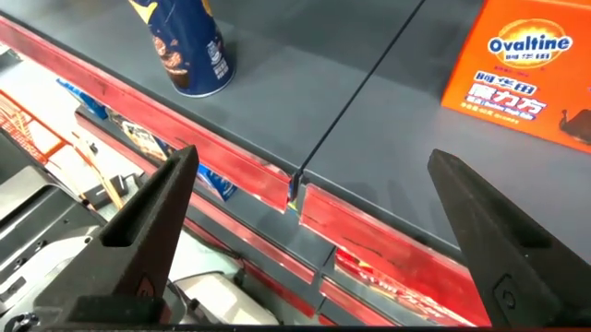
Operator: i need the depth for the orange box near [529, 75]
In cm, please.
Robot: 20 centimeters
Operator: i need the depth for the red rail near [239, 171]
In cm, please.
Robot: 28 centimeters
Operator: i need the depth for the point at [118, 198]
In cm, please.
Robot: 135 centimeters
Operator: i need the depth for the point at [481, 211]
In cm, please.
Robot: 9 centimeters
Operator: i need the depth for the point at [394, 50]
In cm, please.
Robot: 30 centimeters
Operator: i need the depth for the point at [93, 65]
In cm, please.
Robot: 36 centimeters
